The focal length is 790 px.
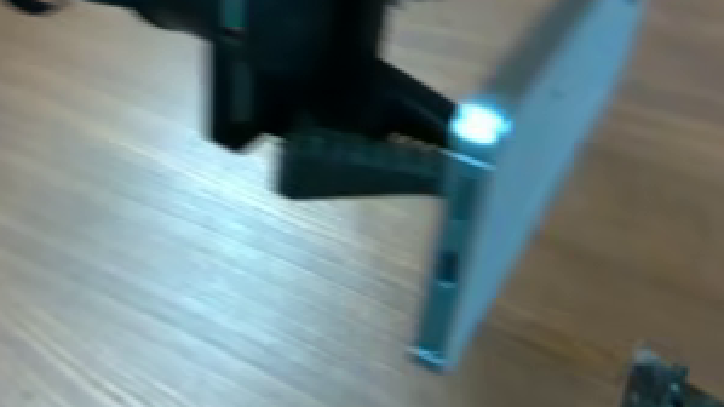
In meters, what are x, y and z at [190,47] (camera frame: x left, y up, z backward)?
(0.130, 0.118, -0.577)

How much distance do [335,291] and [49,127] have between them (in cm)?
27.0

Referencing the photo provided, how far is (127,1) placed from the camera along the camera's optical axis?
0.246m

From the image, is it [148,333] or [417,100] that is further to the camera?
[148,333]

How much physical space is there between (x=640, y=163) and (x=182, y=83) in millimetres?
310

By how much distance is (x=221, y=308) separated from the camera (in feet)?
1.623

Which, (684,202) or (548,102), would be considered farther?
(684,202)

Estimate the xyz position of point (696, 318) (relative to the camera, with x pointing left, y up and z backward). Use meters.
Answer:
(-0.167, -0.057, -0.433)

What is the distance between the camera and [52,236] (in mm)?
545

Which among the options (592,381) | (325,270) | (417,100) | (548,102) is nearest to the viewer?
(548,102)

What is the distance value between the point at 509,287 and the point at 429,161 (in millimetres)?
238

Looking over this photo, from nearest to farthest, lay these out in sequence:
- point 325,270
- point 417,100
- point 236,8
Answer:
point 236,8 < point 417,100 < point 325,270

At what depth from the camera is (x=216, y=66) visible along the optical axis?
0.767 feet

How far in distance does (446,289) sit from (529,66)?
0.046 m

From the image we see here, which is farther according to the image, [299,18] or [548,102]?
[299,18]

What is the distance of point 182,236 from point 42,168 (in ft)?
0.455

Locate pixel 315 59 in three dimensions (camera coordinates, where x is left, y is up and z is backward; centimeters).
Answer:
(1.5, 4.6, -24.6)

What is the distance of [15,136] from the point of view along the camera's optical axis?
0.588m

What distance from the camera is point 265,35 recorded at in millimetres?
219

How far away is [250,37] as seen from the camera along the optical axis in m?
0.222

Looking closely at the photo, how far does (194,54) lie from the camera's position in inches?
22.58

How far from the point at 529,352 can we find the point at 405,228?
0.098m

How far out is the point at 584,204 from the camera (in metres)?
0.466
